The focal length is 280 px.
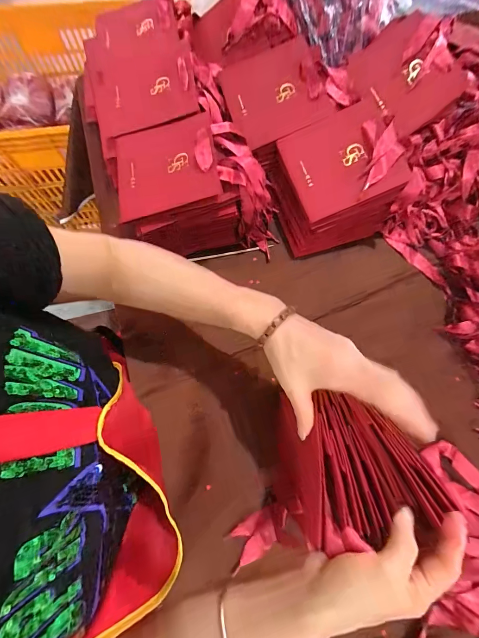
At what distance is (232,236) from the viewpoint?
0.438 metres

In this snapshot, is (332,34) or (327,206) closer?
(327,206)

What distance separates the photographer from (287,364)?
0.247 meters

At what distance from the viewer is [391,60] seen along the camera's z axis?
434mm

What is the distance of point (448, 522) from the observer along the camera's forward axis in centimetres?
22.7

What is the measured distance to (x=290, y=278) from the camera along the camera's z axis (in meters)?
0.468

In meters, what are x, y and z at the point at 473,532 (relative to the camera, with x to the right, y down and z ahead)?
(0.286, 0.261, 0.345)

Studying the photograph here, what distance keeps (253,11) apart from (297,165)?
257mm

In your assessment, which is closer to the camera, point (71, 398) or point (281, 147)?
point (71, 398)

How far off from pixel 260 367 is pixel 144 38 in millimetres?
558

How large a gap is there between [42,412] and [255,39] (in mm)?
582

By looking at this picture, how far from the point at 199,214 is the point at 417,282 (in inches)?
13.89

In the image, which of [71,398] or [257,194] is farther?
[257,194]

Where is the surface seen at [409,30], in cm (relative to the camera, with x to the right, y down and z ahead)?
(26.1, -44.2, 43.2)

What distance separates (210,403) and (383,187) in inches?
14.68

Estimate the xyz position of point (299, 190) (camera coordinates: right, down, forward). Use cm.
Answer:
(8.7, -18.5, 40.5)

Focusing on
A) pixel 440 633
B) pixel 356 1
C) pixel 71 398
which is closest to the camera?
pixel 71 398

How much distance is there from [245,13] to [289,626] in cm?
72.2

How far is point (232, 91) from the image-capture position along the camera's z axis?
456 mm

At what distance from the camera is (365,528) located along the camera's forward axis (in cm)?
22.6

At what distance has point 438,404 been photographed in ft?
1.404

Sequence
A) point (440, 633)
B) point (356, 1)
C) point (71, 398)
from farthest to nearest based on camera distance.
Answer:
point (356, 1) > point (440, 633) > point (71, 398)

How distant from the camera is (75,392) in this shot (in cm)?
20.1
